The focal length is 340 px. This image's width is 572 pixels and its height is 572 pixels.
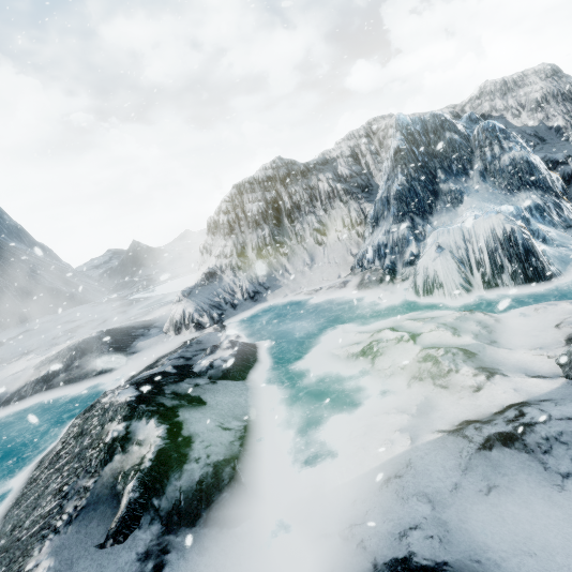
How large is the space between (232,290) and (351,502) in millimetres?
9748

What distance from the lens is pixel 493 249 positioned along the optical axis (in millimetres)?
7695

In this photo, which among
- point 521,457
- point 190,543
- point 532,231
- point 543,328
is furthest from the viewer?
point 532,231

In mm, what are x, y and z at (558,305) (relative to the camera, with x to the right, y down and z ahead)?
(4809, 344, 5883)

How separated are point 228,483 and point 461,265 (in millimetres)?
6789

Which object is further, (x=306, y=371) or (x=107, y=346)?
(x=107, y=346)

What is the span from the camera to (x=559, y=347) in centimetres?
472

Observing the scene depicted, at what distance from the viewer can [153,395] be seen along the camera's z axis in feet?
19.5

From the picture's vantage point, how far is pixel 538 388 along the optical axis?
413 cm

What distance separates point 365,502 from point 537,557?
1.48 meters

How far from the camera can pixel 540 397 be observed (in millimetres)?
3940

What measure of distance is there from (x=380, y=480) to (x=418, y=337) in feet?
9.60

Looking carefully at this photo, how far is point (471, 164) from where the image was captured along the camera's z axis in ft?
40.5

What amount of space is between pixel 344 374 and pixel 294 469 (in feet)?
6.99

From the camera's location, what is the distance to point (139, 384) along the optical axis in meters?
6.48

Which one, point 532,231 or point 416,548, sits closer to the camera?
point 416,548

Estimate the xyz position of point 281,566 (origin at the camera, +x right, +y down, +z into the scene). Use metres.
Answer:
(-0.04, 2.72, 3.42)

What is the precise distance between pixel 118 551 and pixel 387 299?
7341mm

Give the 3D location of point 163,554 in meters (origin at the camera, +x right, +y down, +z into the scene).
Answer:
(-1.24, 2.73, 3.62)

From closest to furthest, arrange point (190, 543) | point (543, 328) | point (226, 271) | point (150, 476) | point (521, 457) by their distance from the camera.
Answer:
point (521, 457) → point (190, 543) → point (150, 476) → point (543, 328) → point (226, 271)

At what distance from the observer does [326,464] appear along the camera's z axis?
14.3 ft

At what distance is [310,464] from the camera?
4479 millimetres

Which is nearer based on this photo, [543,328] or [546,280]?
[543,328]
